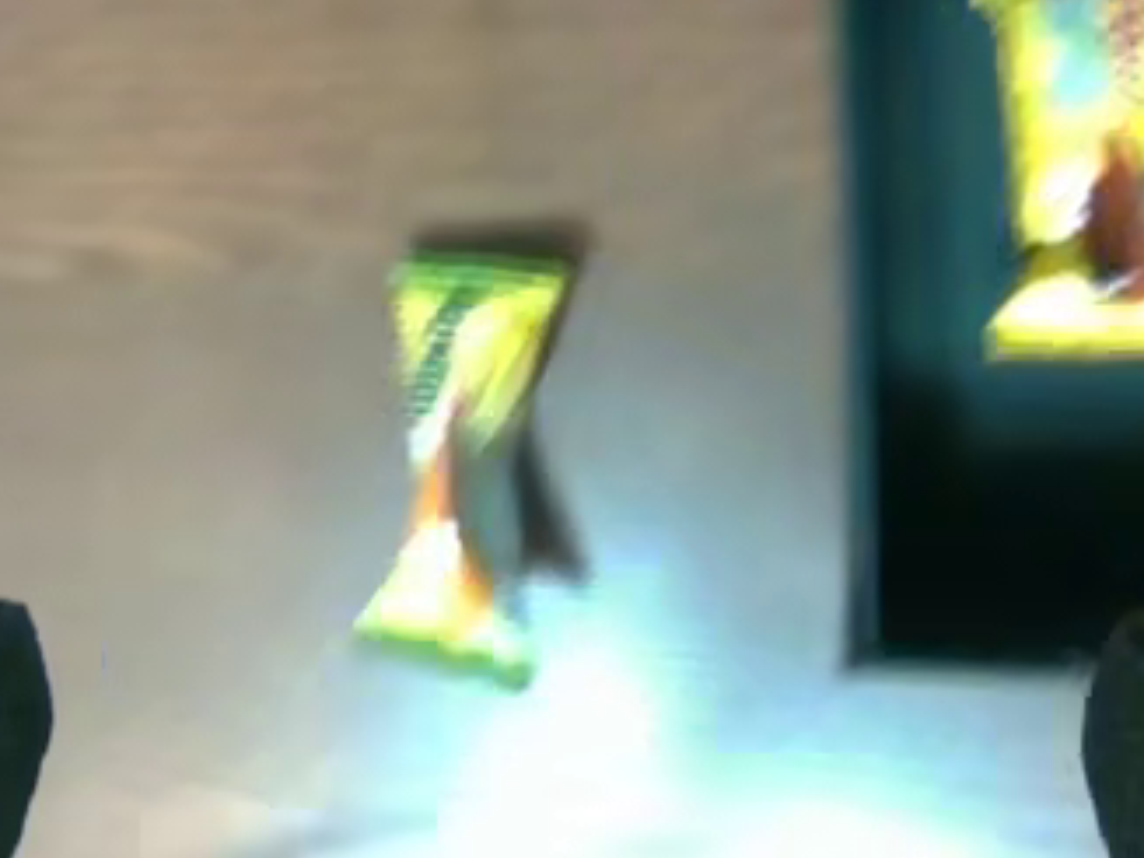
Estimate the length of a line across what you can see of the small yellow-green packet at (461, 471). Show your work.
True span ≈ 11.7 cm
Edges: (444, 664), (481, 256)
Span in pixels = √((481 - 444)² + (664 - 256)²) = 410 px
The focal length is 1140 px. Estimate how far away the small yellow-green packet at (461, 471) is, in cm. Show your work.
Distance = focal length × true span / span in pixels = 1140 × 11.7 / 410 = 32.5 cm
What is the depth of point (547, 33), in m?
0.353
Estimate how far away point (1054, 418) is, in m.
0.312
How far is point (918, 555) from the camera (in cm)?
32.1
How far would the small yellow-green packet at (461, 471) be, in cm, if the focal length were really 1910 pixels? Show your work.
Distance = focal length × true span / span in pixels = 1910 × 11.7 / 410 = 54.5 cm
